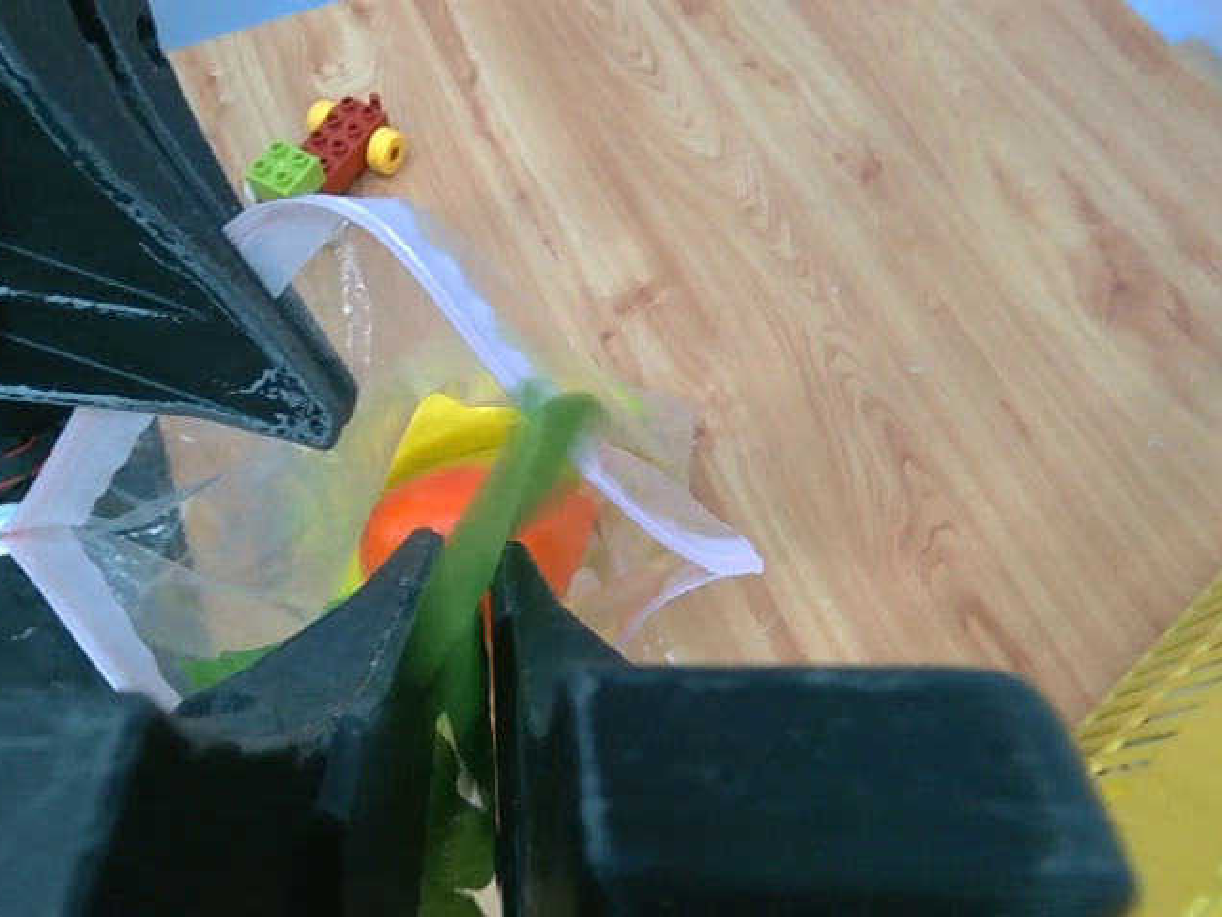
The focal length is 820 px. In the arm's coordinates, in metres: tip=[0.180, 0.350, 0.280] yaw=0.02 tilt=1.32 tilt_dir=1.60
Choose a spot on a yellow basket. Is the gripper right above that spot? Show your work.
Yellow basket: at (1200, 730)
Going straight down, the gripper lands at: (500, 731)
Gap right in the picture ≈ 0.228 m
Gap up in the picture ≈ -0.016 m
Picture right, in the arm's axes = (cos(yaw), sin(yaw)) = (cos(0.02), sin(0.02)) = (1.000, 0.020)
Picture up, in the arm's axes = (-sin(yaw), cos(yaw)) = (-0.020, 1.000)
Move = gap right × picture right + gap up × picture up = 0.228 × (1.000, 0.020) + (-0.016) × (-0.020, 1.000) = (0.228, -0.011) m
Target = tip + move = (0.180, 0.350) + (0.228, -0.011) = (0.408, 0.339) m
Length of the move = √(0.228² + (-0.011)²) = 0.228 m
Lined up (within 0.02 m)? 0.228 ≥ 0.02, so no
